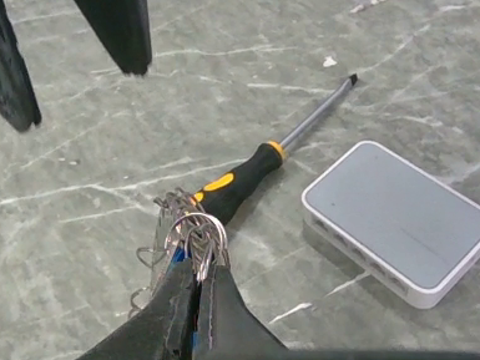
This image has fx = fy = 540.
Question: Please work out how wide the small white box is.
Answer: 72 millimeters

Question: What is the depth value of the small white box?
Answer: 325 millimeters

